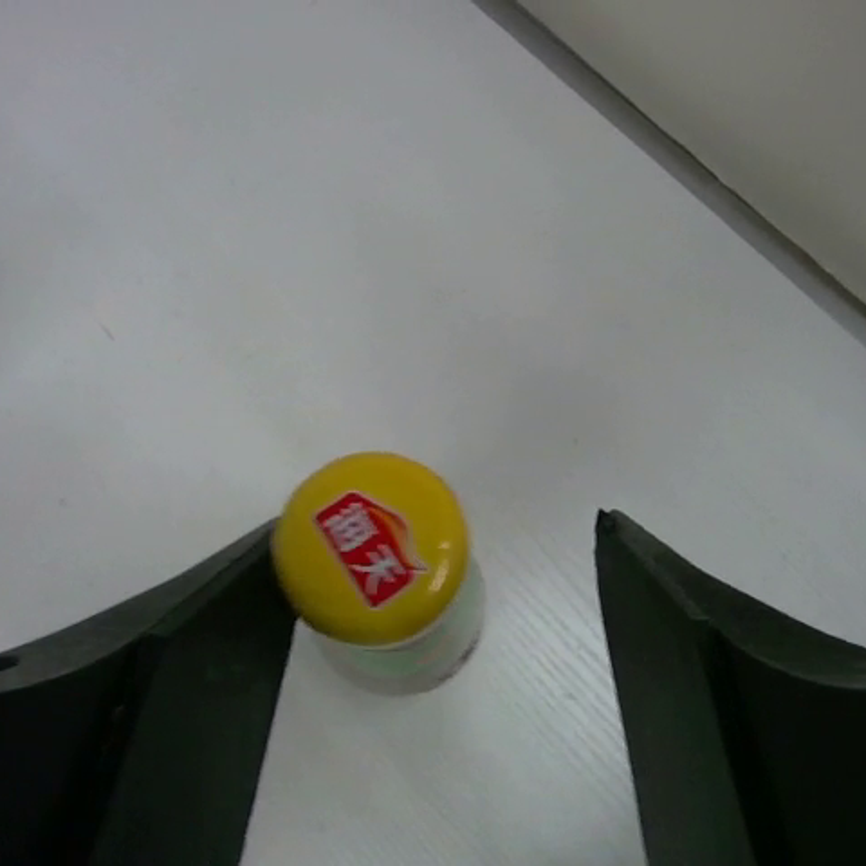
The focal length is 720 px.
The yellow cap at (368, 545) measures 3 cm across.
